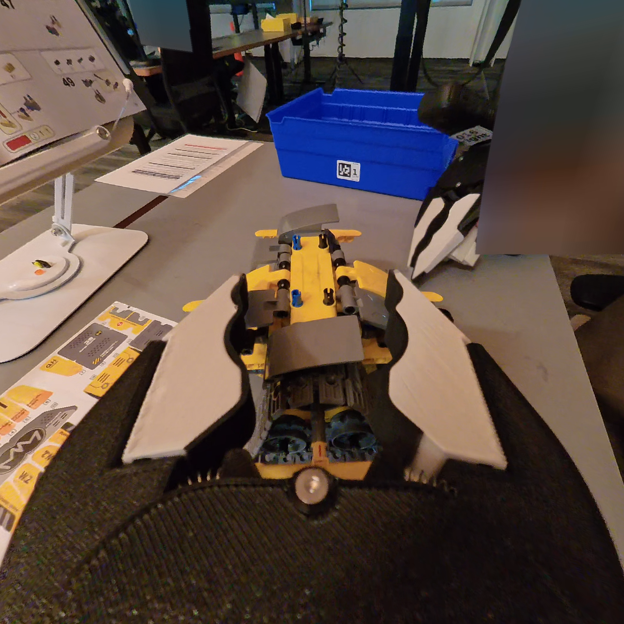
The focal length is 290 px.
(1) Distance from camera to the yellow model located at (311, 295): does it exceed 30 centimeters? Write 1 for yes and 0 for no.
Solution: 0
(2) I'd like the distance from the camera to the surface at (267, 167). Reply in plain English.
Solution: The depth is 56.9 centimeters.
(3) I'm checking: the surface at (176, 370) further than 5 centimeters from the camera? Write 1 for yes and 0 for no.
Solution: 1
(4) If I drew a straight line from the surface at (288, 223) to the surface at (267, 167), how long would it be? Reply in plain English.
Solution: Around 44.0 centimeters.
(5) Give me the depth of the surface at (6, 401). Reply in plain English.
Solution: That's 25.5 centimeters.
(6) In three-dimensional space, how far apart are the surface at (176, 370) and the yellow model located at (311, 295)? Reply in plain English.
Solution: Looks like 8.5 centimeters.
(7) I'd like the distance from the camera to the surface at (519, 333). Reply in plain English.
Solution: The camera is 27.7 centimeters from the surface at (519, 333).
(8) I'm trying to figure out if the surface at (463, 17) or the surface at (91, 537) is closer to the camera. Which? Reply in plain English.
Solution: The surface at (91, 537), I think.
